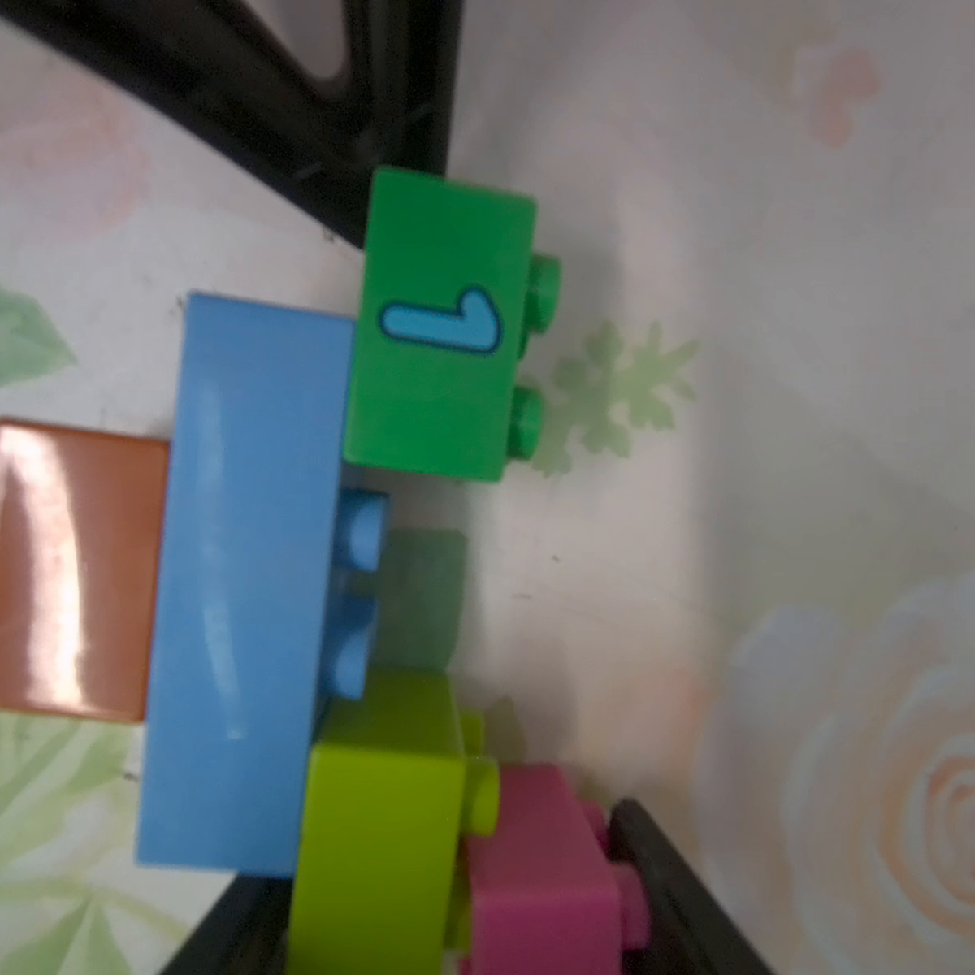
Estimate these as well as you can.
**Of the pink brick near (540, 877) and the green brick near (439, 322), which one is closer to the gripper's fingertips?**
the pink brick

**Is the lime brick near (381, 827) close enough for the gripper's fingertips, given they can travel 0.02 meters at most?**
no

